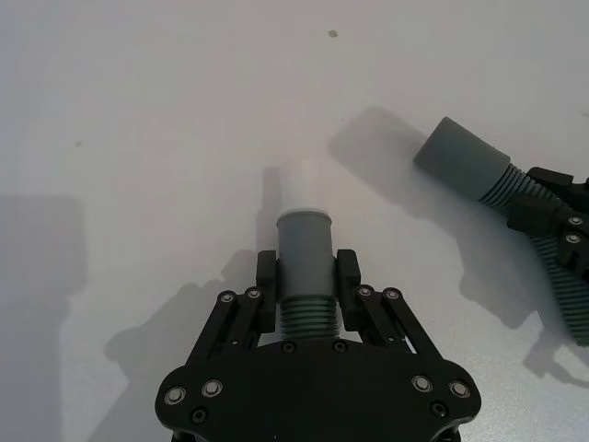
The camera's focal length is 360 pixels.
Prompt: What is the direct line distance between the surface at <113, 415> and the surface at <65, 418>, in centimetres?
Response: 1.7cm

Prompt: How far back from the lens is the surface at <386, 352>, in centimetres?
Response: 11.5cm

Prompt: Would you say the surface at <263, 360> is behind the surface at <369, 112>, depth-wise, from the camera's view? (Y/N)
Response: N

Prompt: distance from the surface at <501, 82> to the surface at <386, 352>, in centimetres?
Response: 20.7cm

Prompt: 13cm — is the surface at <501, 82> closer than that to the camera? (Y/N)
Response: N

